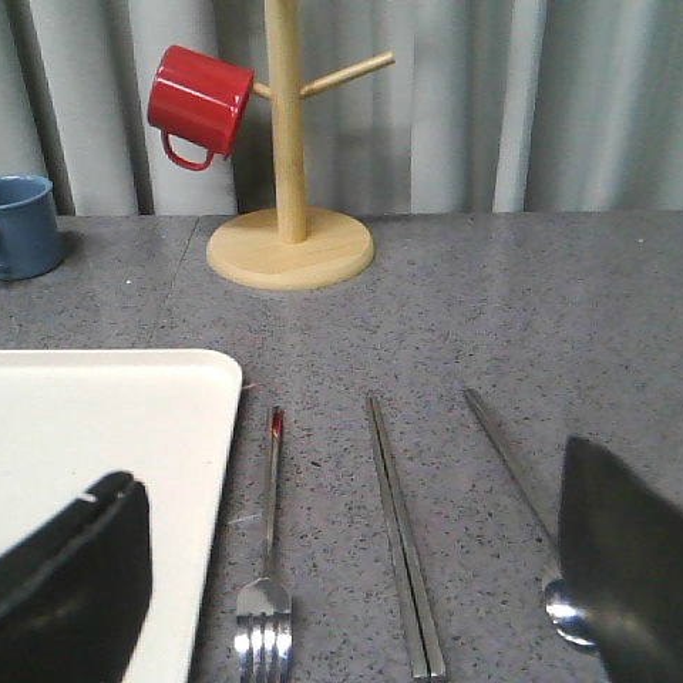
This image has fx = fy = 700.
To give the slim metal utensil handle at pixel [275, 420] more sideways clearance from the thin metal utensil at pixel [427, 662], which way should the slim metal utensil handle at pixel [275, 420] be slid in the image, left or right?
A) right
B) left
B)
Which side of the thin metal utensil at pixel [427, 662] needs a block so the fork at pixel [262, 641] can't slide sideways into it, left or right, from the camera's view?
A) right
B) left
B)
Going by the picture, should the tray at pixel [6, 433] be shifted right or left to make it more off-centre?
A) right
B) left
B)
